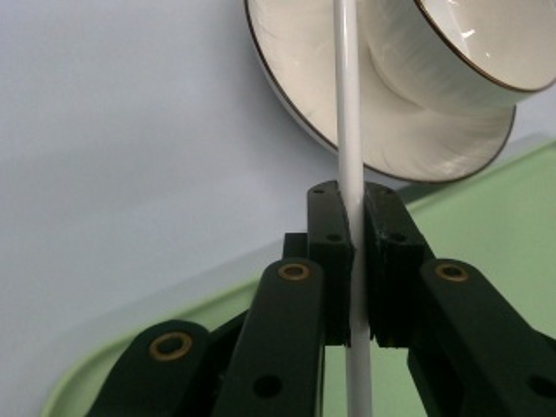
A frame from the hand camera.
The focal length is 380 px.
- the spot at (198,132)/the thin white chopstick at (348,105) farther from lens: the spot at (198,132)
- line length the thin white chopstick at (348,105) to the white saucer at (306,96): 109 millimetres
- the white saucer at (306,96) depth estimate: 206 millimetres
- the spot at (49,258) camera range: 156 millimetres
- depth at the spot at (7,145): 162 millimetres
